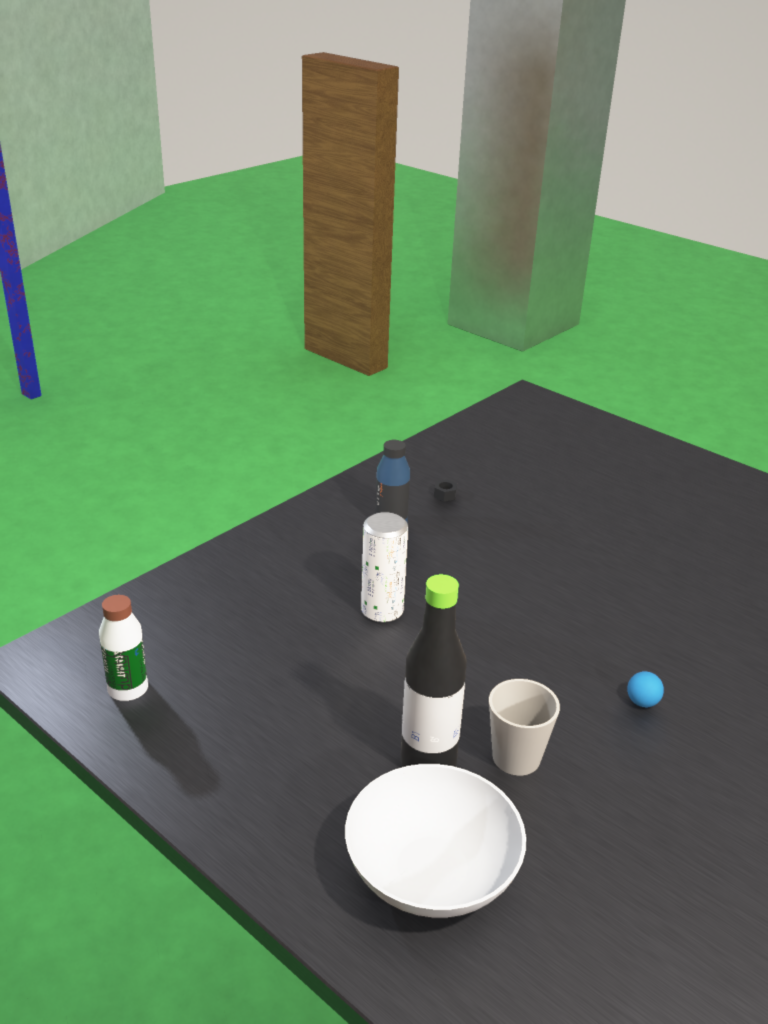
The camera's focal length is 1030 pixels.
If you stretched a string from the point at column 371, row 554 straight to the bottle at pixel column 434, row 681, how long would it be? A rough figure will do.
about 0.3 metres
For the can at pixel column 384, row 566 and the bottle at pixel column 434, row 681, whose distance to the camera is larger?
the can
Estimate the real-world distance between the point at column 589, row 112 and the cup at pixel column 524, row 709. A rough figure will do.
about 3.4 metres
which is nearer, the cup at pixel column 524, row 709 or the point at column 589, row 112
the cup at pixel column 524, row 709
